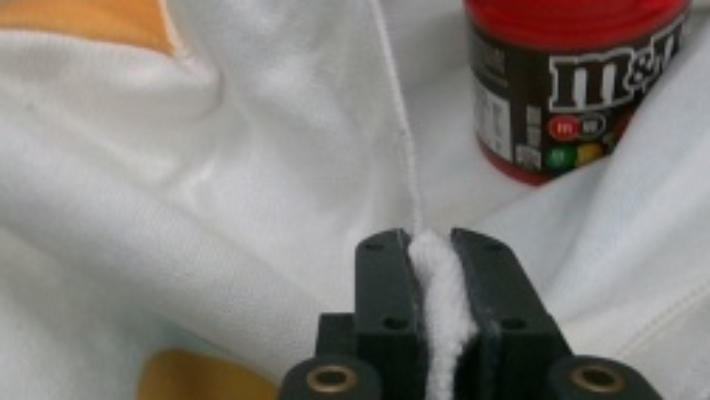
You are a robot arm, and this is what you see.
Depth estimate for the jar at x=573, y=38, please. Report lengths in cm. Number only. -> 16.0
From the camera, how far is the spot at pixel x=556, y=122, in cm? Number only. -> 18.2
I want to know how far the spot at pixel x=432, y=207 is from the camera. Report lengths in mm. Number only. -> 211
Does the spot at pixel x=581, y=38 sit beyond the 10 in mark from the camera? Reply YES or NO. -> NO
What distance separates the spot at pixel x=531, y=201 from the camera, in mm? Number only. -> 188
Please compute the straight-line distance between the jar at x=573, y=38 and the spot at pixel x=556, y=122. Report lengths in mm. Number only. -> 30
